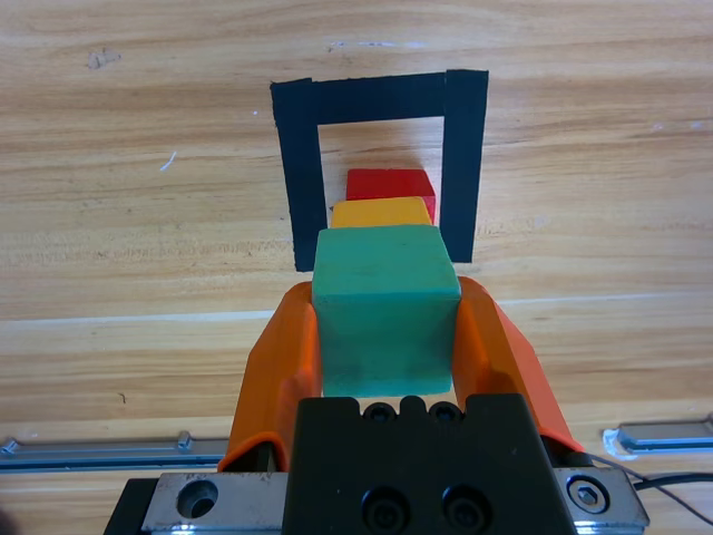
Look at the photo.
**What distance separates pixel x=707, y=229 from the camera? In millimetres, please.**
242 millimetres

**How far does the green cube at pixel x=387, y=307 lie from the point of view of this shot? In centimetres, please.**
12.2 centimetres

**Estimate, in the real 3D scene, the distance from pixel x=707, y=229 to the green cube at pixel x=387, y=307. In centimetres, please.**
22.6 centimetres

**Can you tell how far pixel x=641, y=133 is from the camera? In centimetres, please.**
21.6 centimetres

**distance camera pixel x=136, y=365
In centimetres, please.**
29.5 centimetres

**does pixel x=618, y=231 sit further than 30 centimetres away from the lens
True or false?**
false

